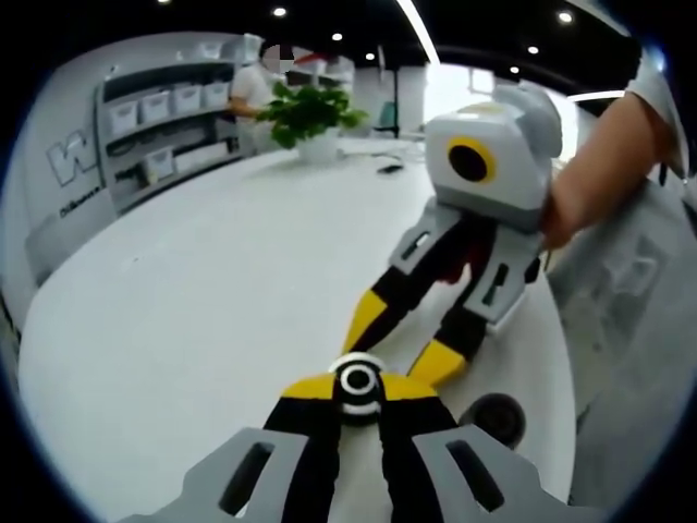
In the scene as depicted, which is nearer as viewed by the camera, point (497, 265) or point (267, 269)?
point (497, 265)

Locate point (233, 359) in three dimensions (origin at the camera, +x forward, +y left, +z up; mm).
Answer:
(147, 91, -68)

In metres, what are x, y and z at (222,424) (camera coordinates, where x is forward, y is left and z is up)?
(0.105, 0.084, -0.099)

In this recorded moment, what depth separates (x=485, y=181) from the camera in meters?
0.102

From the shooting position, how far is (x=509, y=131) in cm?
7.6

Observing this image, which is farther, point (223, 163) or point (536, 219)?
point (223, 163)

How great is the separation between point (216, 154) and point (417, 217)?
2515 millimetres

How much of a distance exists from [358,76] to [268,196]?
4.953 m

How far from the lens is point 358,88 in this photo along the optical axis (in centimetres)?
373.6

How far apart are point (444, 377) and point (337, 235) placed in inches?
8.92

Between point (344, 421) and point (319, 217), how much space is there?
0.948ft

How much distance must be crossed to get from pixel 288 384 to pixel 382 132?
7.628 ft

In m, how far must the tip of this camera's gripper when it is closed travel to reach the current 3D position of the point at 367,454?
0.048

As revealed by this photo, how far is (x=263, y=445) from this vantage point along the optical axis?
0.172 feet

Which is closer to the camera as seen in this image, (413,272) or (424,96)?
(413,272)

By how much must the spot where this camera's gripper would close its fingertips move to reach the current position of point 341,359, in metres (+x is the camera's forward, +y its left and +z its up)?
(0.018, 0.011, 0.003)

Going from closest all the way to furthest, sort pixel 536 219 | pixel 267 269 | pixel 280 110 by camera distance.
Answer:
pixel 536 219
pixel 267 269
pixel 280 110

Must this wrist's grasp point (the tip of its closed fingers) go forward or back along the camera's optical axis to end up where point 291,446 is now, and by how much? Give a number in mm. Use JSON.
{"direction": "back", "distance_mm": 63}

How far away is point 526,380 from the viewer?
122 mm

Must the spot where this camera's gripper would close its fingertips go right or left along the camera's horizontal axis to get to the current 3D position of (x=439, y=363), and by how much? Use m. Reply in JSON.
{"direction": "right", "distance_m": 0.040}

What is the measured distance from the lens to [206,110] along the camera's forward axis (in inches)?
54.86

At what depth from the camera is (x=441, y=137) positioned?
0.334ft

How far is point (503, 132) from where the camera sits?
78mm

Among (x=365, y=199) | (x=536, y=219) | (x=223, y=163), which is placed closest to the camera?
(x=536, y=219)

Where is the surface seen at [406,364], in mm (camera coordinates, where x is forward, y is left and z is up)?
(147, -36, -66)

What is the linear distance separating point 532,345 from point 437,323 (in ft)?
0.300

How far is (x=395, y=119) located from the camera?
1671 millimetres
